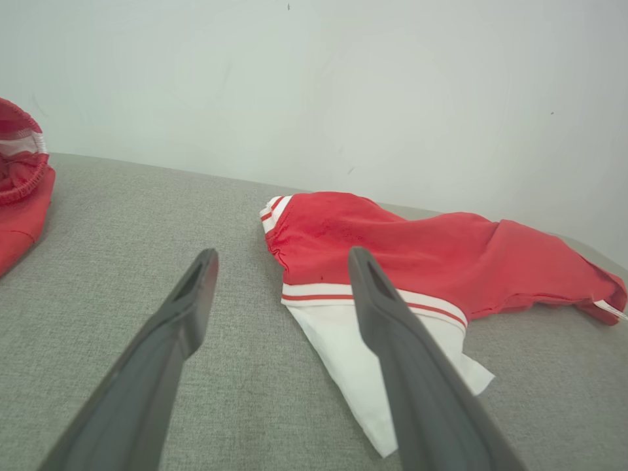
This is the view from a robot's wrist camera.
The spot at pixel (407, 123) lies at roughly 66.4 centimetres from the camera.
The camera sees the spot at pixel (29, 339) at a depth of 17.4 centimetres.
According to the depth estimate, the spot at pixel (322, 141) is 65.1 centimetres from the camera.
